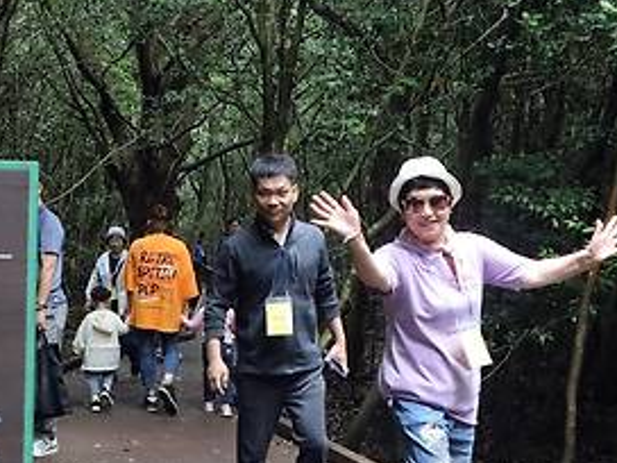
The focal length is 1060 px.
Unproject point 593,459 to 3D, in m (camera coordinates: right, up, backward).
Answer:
(3.52, -2.85, -13.78)

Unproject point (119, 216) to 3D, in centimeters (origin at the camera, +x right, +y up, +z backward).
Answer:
(-501, 39, -2759)

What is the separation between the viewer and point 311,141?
15.1 m

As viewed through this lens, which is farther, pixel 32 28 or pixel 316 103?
pixel 32 28

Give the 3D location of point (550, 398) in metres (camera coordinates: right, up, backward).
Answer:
(3.10, -2.16, -14.23)

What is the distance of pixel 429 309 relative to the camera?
4.42m

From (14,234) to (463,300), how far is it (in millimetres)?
1993

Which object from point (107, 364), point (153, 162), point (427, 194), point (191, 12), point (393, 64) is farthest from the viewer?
point (153, 162)

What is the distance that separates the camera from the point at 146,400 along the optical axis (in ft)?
32.8

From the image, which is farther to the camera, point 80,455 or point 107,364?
point 107,364

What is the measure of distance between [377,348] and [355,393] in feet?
6.42

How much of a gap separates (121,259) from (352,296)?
2.60 meters

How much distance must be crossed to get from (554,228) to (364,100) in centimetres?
267

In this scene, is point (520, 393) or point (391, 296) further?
point (520, 393)

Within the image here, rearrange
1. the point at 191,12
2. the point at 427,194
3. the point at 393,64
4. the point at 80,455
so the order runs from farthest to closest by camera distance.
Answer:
the point at 191,12 → the point at 393,64 → the point at 80,455 → the point at 427,194

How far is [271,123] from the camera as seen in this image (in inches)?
453

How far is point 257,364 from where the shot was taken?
511 cm

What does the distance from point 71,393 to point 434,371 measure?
299 inches

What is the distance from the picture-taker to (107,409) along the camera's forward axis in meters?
9.88

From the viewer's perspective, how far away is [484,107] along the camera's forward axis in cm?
1232

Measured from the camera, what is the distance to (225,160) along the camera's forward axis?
85.7ft

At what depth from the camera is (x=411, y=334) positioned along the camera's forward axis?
4458mm

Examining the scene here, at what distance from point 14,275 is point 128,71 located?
1646 centimetres
